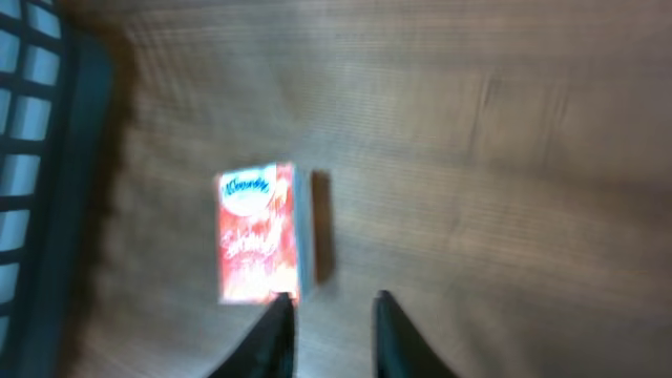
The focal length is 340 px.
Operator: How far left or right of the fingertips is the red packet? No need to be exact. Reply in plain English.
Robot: I'd say 4 centimetres left.
